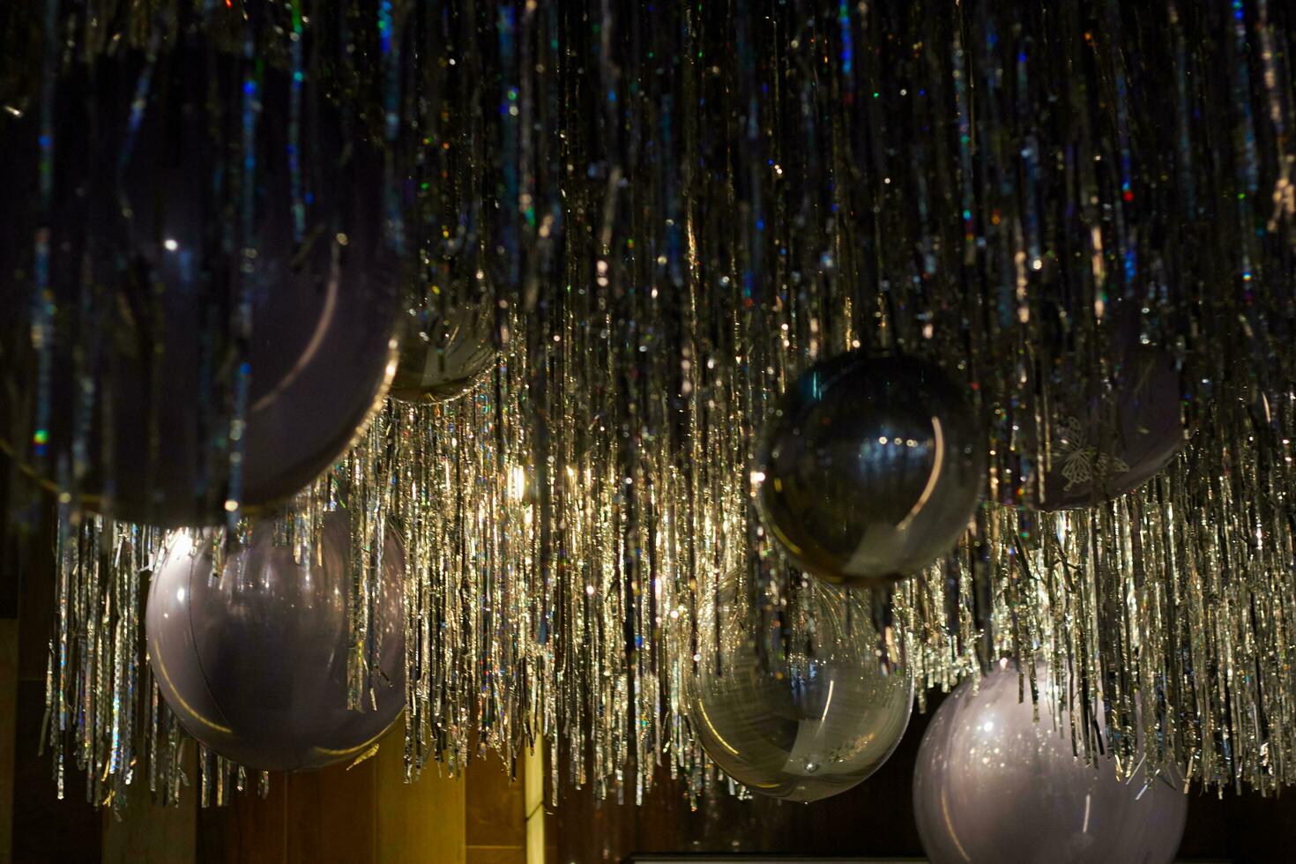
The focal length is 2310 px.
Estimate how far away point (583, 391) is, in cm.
389.5
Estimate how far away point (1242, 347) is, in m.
3.660
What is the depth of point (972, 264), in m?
3.322
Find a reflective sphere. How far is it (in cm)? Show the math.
Position in the image: (273, 649)
Edges: (149, 605), (403, 696)
Size in pixels = sqrt((403 - 149)^2 + (696 - 605)^2) = 270 px
Actual size: about 45.0 cm
Depth = focal length * actual size / size in pixels = 2310 * 45.0 / 270 = 385.0 cm
